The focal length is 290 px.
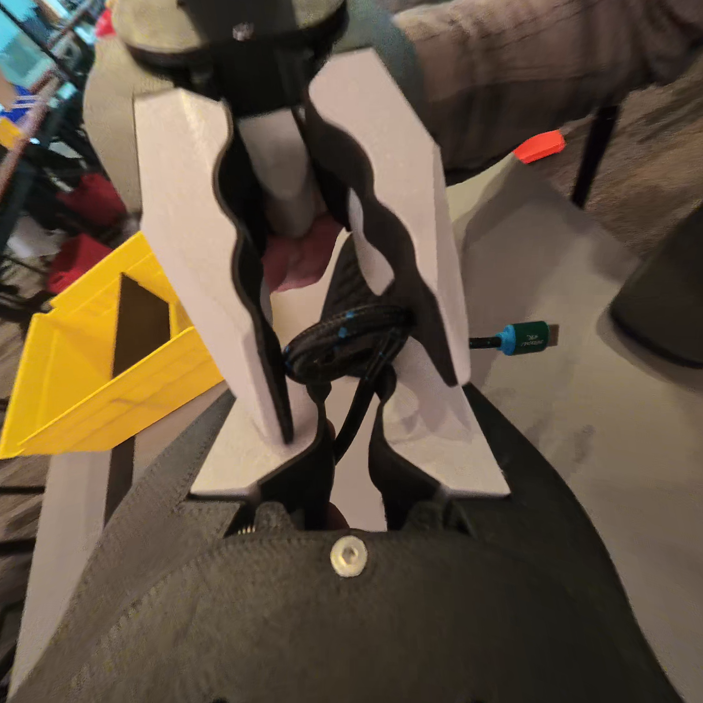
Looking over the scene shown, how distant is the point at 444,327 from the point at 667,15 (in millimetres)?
284

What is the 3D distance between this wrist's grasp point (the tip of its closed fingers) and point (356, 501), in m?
0.178

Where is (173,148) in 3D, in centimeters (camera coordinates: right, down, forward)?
(-4.7, -5.3, 7.7)

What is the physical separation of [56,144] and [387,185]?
508.8 centimetres

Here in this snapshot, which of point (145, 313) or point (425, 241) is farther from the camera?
point (145, 313)

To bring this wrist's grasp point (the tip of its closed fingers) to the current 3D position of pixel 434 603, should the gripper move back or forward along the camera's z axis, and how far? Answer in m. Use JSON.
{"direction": "back", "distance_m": 0.099}

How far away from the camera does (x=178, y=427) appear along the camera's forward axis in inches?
14.64

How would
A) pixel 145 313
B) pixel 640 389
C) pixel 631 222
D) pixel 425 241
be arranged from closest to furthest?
pixel 425 241, pixel 640 389, pixel 145 313, pixel 631 222

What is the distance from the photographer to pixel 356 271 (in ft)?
1.043

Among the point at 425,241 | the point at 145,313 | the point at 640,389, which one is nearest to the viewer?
the point at 425,241

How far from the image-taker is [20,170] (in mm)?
1920

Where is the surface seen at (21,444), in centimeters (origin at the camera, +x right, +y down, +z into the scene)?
(-34.3, 9.6, 30.6)

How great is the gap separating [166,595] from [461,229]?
341 mm

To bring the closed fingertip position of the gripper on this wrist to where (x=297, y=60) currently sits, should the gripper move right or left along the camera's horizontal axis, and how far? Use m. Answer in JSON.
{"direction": "left", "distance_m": 0.017}

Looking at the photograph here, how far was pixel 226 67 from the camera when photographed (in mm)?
90

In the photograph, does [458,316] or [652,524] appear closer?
[458,316]

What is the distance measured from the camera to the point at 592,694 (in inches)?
1.44

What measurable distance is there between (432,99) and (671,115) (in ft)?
4.930

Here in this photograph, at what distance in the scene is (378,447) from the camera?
73 millimetres

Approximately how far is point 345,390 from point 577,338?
19.9 centimetres

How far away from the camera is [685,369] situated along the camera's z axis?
0.197 metres

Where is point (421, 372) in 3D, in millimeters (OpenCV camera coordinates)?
(23, 7, 96)

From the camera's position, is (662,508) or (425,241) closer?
(425,241)

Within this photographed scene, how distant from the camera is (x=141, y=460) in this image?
37.7 cm

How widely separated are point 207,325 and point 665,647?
0.918ft

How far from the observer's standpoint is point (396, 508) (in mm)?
234

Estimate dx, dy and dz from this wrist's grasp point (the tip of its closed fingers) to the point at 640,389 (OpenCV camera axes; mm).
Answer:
(199, 37, 61)
